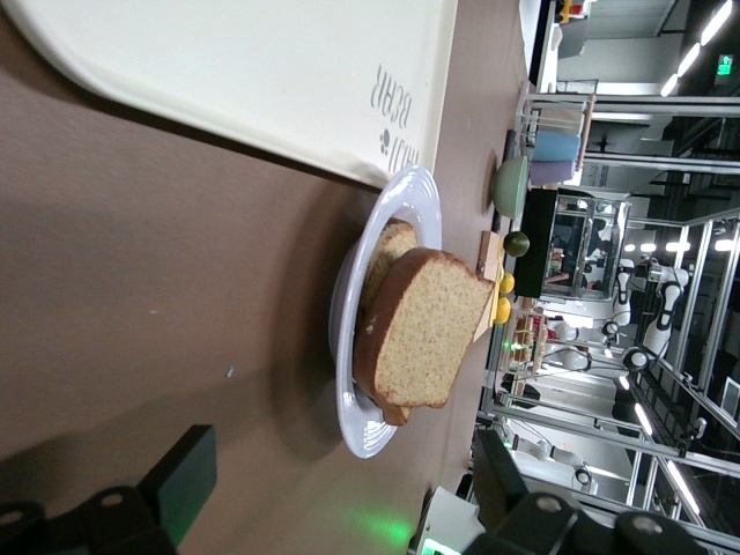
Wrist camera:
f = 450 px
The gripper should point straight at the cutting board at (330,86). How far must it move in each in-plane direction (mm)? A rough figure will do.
14mm to the left; 164mm up
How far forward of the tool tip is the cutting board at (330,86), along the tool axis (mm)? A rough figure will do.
about 101mm
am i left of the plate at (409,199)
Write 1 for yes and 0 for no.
1
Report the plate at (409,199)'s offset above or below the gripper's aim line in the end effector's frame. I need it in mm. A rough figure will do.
108mm up
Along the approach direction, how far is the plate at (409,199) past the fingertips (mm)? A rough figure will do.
about 174mm
